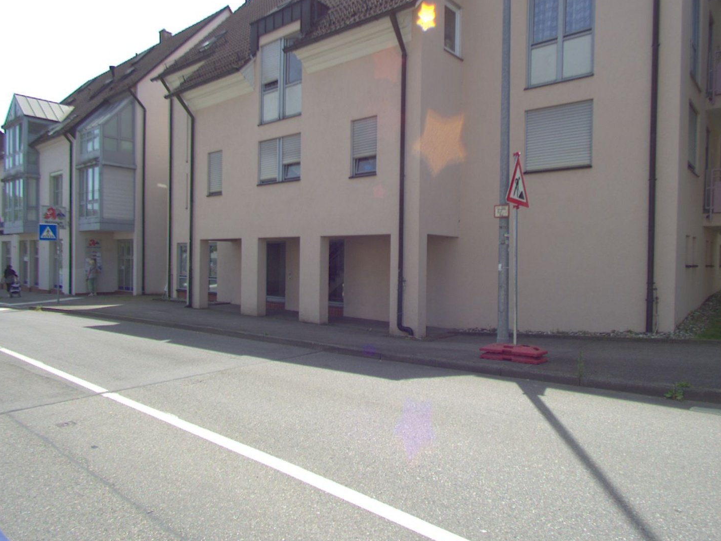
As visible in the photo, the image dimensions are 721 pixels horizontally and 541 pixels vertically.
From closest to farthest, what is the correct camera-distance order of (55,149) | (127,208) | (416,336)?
(416,336) < (127,208) < (55,149)

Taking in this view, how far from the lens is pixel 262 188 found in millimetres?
14416

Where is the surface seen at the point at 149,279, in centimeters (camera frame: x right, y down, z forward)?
(-1001, 42, 2401)

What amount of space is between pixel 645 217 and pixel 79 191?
23.6m

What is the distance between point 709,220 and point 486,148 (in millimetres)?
5538

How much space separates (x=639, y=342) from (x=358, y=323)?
6188 millimetres

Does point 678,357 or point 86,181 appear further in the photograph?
point 86,181

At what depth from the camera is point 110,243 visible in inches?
987

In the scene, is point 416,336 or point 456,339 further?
point 416,336

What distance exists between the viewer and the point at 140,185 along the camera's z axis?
23.6m

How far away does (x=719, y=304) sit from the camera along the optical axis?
11058 millimetres

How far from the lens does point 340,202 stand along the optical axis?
488 inches

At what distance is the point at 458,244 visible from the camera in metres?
12.3

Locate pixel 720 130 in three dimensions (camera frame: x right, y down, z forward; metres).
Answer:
(10.18, -3.83, 13.98)

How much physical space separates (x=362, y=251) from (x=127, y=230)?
48.5 ft

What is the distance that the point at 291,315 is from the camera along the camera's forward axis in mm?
13982

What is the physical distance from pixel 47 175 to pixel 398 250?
22733 millimetres

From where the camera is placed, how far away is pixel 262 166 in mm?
14441

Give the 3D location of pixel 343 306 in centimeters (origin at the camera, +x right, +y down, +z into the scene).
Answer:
(-50, 104, 1477)

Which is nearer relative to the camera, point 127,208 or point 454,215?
point 454,215

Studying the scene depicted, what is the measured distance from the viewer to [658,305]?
943 cm

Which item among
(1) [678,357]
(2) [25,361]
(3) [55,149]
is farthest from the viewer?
(3) [55,149]

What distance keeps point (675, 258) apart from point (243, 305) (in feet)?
36.3
